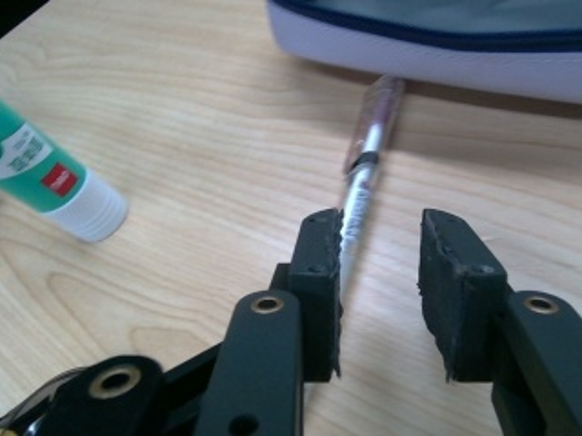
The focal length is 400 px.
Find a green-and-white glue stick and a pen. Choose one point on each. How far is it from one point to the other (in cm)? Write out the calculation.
Green-and-white glue stick: at (37, 171), depth ≈ 14.4 cm
Pen: at (366, 164), depth ≈ 15.5 cm
Gap across the image ≈ 12.1 cm
Depth gap = 15.5 - 14.4 = 1.1 cm
Straight-line distance = √(gap across the image² + depth gap²) = √(12.1² + 1.1²) = 12.1 cm
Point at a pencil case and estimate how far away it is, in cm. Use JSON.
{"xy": [510, 62], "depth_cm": 11.9}
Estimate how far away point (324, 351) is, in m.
0.076
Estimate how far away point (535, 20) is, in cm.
17.1
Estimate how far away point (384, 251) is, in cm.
13.8
